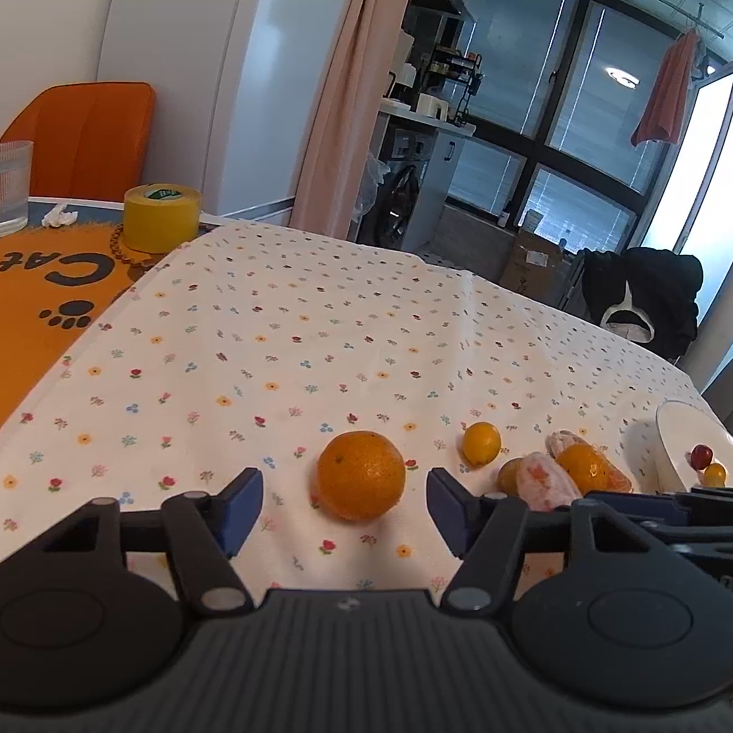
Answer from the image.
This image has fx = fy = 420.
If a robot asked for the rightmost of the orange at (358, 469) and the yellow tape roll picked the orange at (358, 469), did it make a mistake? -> no
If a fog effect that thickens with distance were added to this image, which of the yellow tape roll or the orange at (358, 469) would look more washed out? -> the yellow tape roll
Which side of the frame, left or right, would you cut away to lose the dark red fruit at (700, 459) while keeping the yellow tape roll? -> right
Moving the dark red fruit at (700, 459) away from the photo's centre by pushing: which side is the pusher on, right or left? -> left
